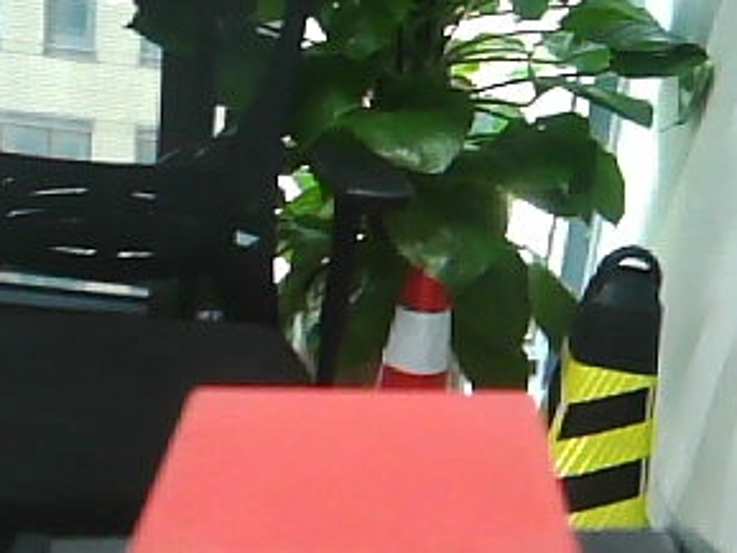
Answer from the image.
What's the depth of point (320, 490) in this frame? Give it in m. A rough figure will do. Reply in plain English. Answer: The depth of point (320, 490) is 0.1 metres.
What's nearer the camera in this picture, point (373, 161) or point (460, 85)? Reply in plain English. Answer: The nearer to the camera, of point (373, 161) and point (460, 85), is point (373, 161).
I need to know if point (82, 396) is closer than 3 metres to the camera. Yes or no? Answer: yes
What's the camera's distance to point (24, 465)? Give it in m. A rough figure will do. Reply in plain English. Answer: Along the camera's viewing axis, point (24, 465) is 1.2 metres out.
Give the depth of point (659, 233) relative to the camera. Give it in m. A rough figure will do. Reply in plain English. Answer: Point (659, 233) lies at roughly 2.0 metres from the camera.
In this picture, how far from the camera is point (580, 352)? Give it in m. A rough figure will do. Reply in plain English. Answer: The distance between the lens and point (580, 352) is 1.5 metres.
